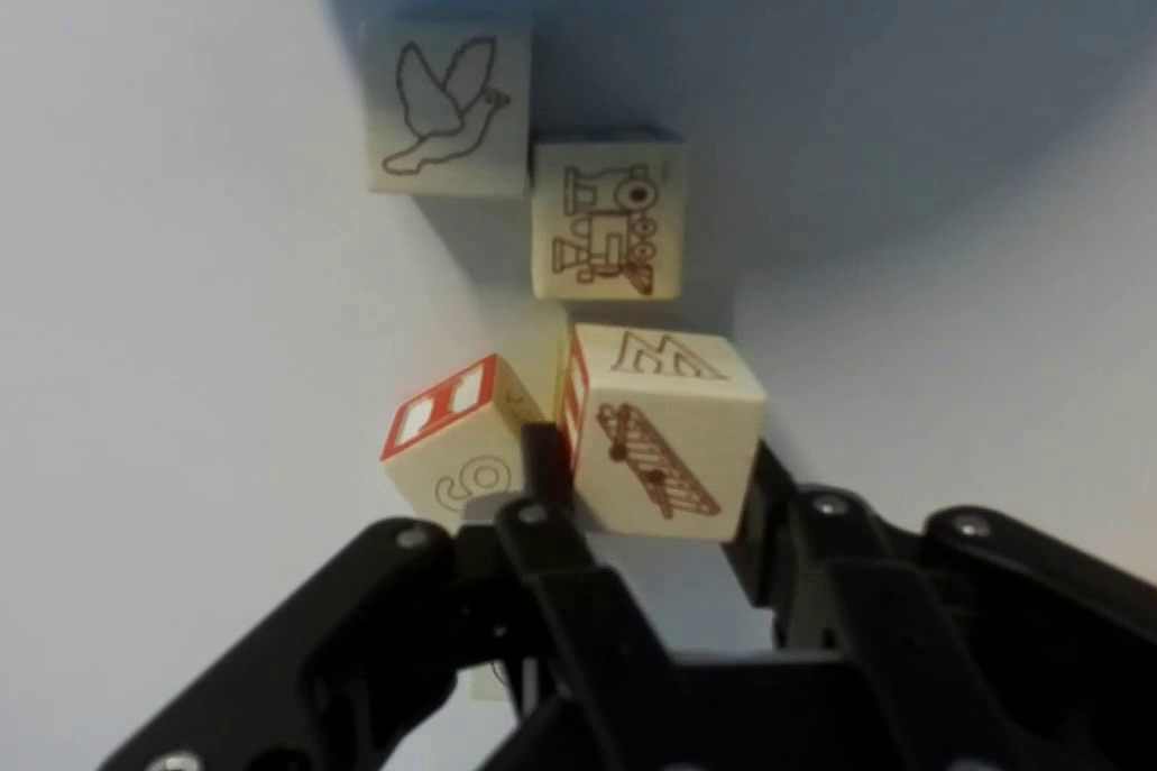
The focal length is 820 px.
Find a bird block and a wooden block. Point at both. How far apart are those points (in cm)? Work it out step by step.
Bird block: pixel (447, 71), depth ≈ 14.6 cm
Wooden block: pixel (606, 200), depth ≈ 15.5 cm
Gap across the image ≈ 3.6 cm
Depth gap = 15.5 − 14.6 = 0.9 cm
Distance = √(gap across the image² + depth gap²) = √(3.6² + 0.9²) = 3.7 cm
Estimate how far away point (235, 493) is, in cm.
22.1
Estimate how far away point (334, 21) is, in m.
0.17
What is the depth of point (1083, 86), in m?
0.17
